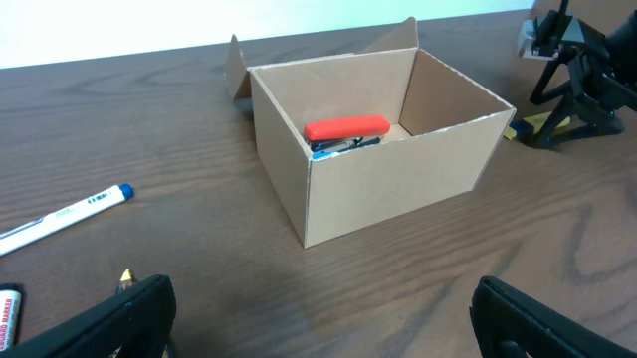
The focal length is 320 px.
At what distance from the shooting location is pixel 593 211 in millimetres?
328

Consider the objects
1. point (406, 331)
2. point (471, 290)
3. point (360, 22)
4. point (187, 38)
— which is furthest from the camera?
point (360, 22)

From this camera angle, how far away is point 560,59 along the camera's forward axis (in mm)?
373

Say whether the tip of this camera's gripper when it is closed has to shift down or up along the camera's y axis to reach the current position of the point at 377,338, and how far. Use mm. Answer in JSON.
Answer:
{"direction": "down", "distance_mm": 77}

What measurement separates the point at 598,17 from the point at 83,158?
3.453ft

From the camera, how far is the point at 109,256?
0.255 metres

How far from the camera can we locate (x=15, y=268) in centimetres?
24.2

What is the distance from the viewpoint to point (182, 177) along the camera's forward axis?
0.323m

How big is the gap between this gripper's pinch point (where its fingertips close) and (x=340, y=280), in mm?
166

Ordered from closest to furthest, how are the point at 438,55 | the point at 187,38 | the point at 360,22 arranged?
the point at 187,38 < the point at 438,55 < the point at 360,22

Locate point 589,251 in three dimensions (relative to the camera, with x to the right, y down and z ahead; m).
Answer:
(0.245, 0.065, 0.290)

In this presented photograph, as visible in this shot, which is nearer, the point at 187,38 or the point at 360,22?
the point at 187,38

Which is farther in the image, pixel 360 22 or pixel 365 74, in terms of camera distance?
pixel 360 22

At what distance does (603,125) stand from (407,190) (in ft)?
0.758

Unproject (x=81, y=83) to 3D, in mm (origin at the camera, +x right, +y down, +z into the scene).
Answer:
(-331, -134, 442)

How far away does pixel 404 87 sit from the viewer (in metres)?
0.381

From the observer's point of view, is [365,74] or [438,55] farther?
[438,55]

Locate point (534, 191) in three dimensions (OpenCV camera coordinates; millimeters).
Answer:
(229, 13, 343)

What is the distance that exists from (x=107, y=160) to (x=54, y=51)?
0.280 metres

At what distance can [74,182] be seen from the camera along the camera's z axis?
0.309 meters

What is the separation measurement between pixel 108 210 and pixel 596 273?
43.0 cm

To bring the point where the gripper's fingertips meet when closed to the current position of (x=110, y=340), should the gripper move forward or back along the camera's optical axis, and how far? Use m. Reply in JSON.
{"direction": "back", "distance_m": 0.026}

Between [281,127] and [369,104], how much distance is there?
0.166 m

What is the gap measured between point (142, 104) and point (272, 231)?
26.8 cm

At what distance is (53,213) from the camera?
266 millimetres

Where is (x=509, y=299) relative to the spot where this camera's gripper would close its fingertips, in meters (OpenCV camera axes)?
(0.047, -0.004, -0.017)

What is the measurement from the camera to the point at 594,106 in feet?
1.040
